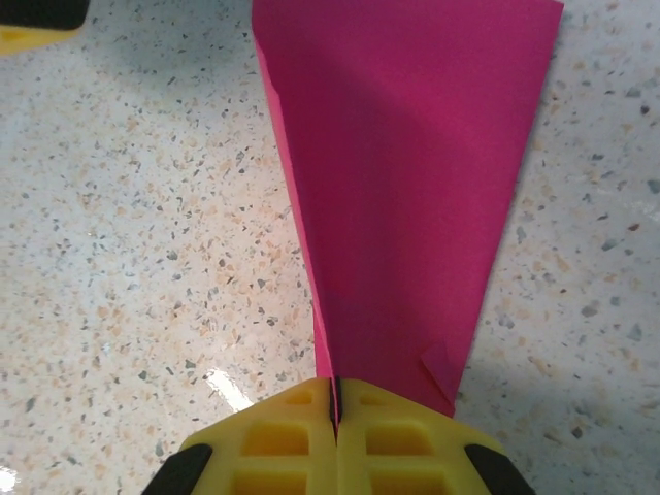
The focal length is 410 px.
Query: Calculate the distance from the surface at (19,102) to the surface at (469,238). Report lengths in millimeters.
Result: Around 223 mm
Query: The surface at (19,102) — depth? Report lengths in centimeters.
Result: Around 19.8 cm
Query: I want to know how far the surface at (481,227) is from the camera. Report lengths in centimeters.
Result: Around 10.6 cm
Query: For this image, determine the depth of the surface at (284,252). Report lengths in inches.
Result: Around 4.9 in
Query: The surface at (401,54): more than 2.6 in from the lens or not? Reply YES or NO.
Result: YES
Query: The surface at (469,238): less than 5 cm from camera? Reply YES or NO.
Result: NO
